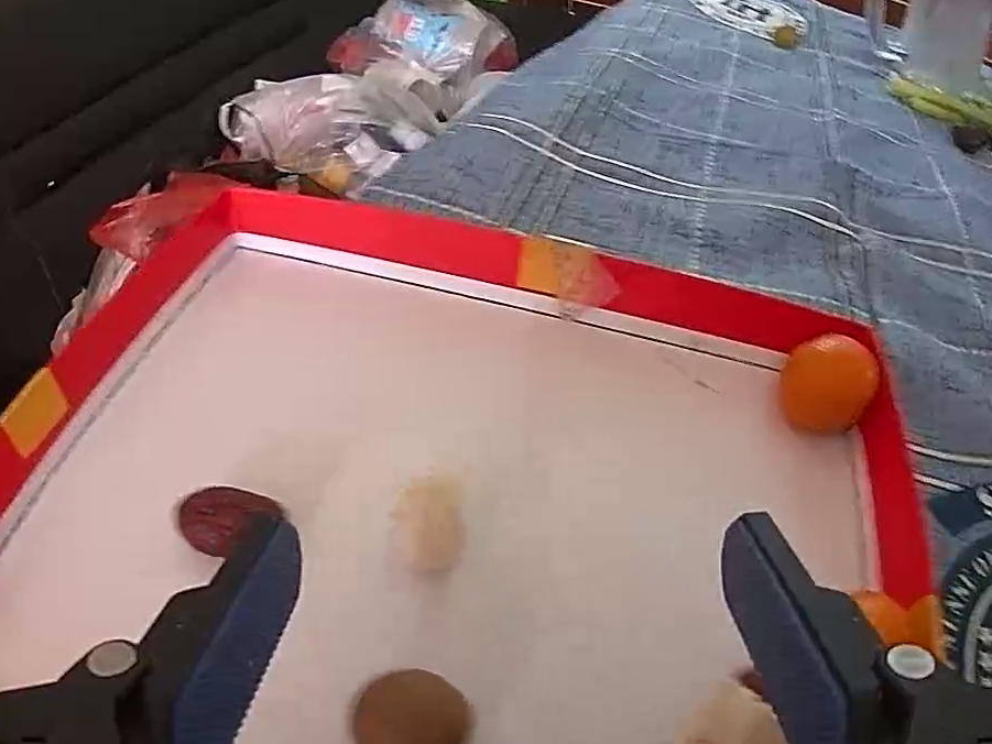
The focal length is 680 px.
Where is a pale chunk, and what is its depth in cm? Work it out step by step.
Position in the image: (429, 523)
Endpoints: (423, 477), (434, 576)
Size in the image = √((434 - 423)² + (576 - 477)²) = 100 px
Real size ≈ 2.5 cm
Depth = focal length × real size / size in the image = 680 × 2.5 / 100 = 17.0 cm
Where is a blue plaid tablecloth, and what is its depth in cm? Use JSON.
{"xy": [738, 176], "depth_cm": 34.2}
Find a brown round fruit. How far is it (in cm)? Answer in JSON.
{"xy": [413, 721], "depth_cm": 12.4}
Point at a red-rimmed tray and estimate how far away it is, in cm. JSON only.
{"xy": [341, 237], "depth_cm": 25.4}
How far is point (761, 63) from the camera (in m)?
0.473
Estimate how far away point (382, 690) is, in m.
0.126
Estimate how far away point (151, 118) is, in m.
0.777
